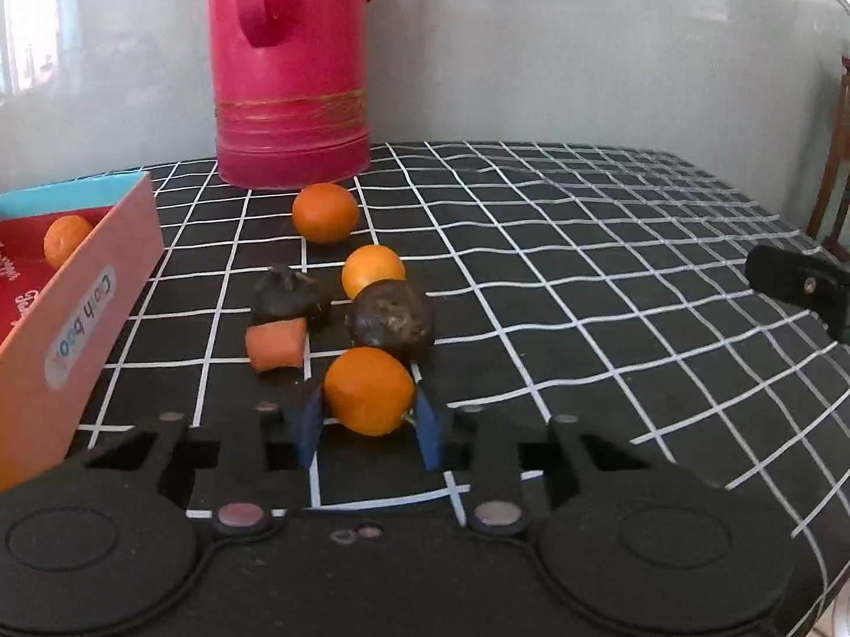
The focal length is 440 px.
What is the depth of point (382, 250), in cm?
21.5
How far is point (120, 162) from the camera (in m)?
0.46
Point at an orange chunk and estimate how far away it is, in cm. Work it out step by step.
Position in the image: (275, 346)
Edge pixels: (246, 350), (305, 342)
Apparent size = √((305 - 246)² + (350 - 342)²) = 60 px
True size ≈ 2.5 cm
Distance = focal length · true size / apparent size = 440 · 2.5 / 60 = 18.3 cm
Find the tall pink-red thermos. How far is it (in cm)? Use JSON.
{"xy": [291, 35], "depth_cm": 29.7}
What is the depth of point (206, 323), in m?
0.21
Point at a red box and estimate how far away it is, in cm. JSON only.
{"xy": [60, 334], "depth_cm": 14.3}
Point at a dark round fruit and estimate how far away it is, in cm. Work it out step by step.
Position in the image: (391, 322)
Edge pixels: (350, 304), (433, 328)
Apparent size = √((433 - 350)² + (328 - 304)²) = 86 px
True size ≈ 3.7 cm
Distance = focal length · true size / apparent size = 440 · 3.7 / 86 = 18.9 cm
